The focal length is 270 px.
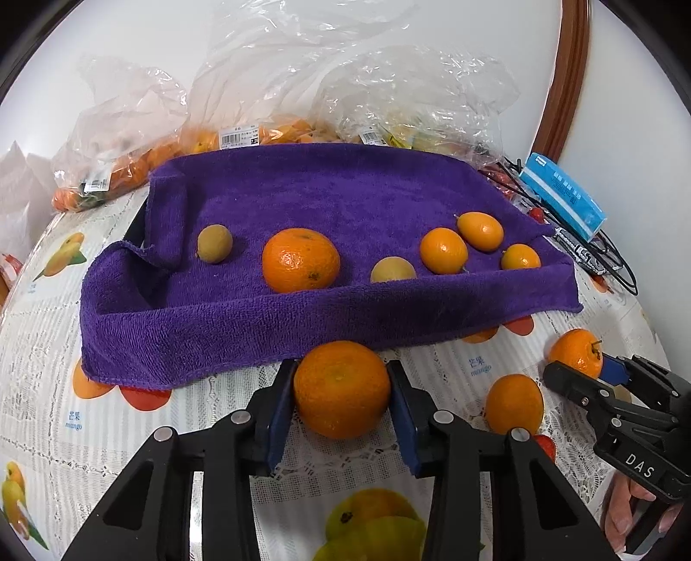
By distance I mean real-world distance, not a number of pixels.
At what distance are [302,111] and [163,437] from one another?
13.57 inches

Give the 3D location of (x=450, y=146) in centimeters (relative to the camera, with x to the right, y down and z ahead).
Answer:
(13.5, -18.9, 26.7)

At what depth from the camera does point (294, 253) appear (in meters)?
0.129

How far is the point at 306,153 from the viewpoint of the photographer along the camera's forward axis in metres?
0.241

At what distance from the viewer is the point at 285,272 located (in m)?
0.129

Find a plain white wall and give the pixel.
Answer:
(129, 35)

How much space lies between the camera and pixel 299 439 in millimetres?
106

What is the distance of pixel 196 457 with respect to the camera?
0.201ft

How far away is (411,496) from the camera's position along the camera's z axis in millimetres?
91

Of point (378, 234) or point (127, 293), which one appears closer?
point (127, 293)

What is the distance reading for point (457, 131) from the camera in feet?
0.826

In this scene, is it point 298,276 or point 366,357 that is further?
point 298,276

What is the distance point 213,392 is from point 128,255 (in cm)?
9.5

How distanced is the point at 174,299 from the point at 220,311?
2.51 inches

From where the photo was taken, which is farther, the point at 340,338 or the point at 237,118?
the point at 237,118

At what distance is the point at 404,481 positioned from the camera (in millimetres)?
96

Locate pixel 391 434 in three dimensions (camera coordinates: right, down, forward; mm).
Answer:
(23, 63, 111)

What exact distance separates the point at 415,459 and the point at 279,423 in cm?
4.5
